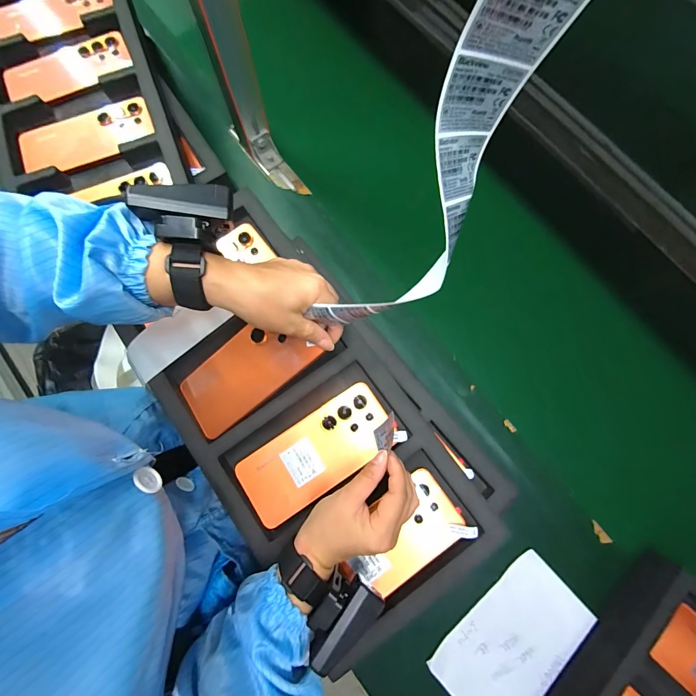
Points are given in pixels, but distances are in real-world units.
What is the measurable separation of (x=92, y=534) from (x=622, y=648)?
587mm

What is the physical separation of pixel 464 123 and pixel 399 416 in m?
0.259

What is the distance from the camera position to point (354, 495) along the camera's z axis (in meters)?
0.297

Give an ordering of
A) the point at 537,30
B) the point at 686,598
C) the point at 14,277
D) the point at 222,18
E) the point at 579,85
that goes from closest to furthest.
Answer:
the point at 537,30 → the point at 14,277 → the point at 686,598 → the point at 222,18 → the point at 579,85

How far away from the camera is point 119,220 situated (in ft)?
0.778

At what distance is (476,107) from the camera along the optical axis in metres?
0.190

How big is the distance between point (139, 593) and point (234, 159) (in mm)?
714

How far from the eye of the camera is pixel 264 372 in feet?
1.152

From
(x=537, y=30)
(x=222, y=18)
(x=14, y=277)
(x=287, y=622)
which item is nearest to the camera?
(x=537, y=30)

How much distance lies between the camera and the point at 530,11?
147 millimetres

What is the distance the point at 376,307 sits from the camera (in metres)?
0.257

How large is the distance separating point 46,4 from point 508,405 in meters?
0.897

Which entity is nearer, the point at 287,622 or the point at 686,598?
the point at 287,622

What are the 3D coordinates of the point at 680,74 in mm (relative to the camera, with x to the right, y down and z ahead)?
(782, -644, 794)

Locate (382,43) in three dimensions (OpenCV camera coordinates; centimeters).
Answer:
(12.5, -111.1, 122.7)

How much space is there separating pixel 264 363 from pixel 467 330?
33.5 cm

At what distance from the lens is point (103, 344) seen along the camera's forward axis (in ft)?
2.360

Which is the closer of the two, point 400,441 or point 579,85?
point 400,441

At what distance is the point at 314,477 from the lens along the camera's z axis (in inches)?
14.01

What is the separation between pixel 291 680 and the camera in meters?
0.255

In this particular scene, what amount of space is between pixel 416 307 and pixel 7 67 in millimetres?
661

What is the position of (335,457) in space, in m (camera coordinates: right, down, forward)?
(-0.014, 0.118, 0.361)

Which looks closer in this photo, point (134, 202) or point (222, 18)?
point (134, 202)
